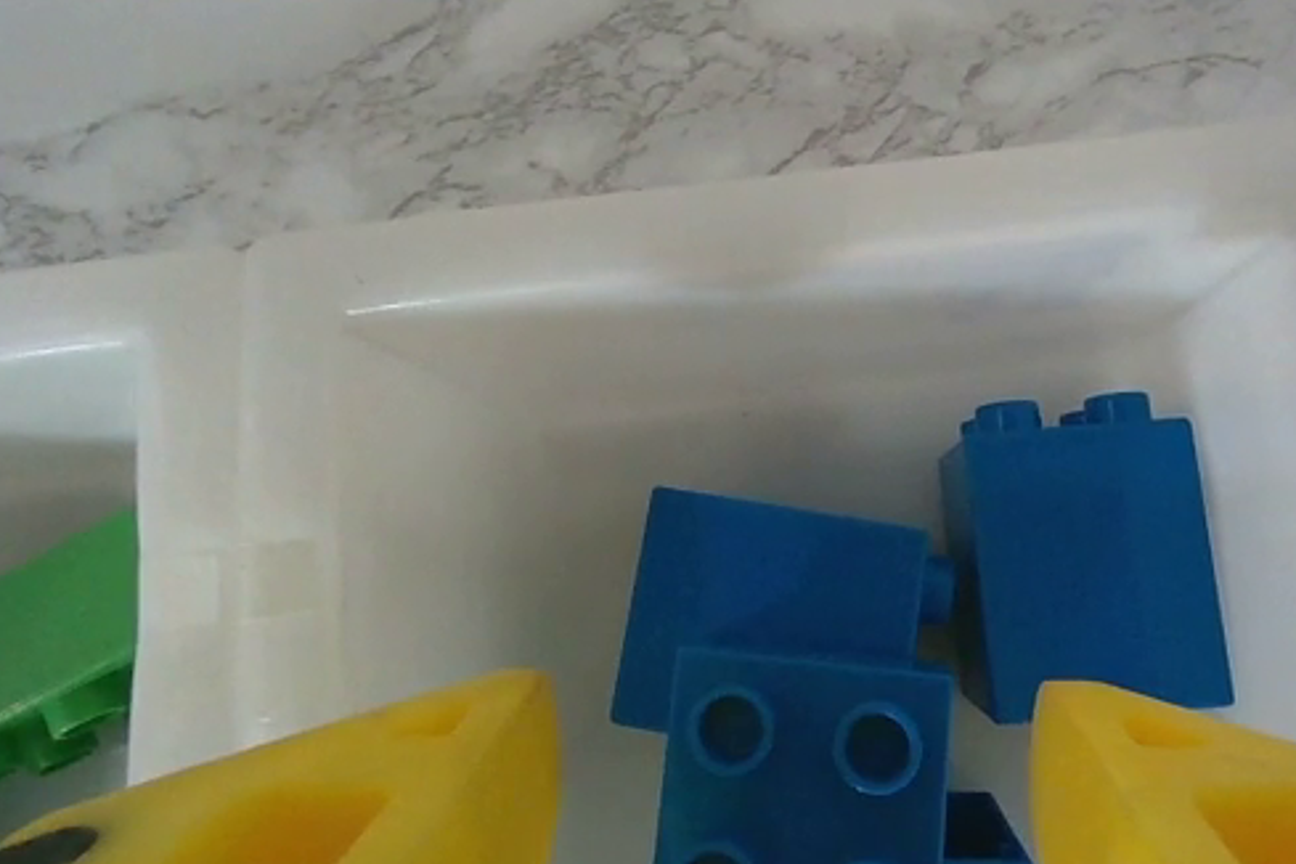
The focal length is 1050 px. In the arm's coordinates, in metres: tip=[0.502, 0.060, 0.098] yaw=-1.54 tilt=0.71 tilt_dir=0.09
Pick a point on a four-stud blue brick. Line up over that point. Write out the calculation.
Four-stud blue brick: pixel (791, 825)
Going straight down, the gripper lands at: (807, 713)
Gap right in the image ≈ -0.001 m
Gap up in the image ≈ -0.011 m
Image right, in the arm's axes = (cos(yaw), sin(yaw)) = (cos(-1.54), sin(-1.54)) = (0.031, -1.000)
Image up, in the arm's axes = (-sin(yaw), cos(yaw)) = (1.000, 0.031)
Move = gap right · image right + gap up · image up = -0.001 · (0.031, -1.000) + (-0.011) · (1.000, 0.031) = (-0.011, 0.001) m
New position = tip + move = (0.502, 0.060) + (-0.011, 0.001) = (0.491, 0.061) m
Length of the move = √((-0.011)² + 0.001²) = 0.011 m
Lined up to begin with (within 0.02 m)? 0.011 < 0.02, so yes
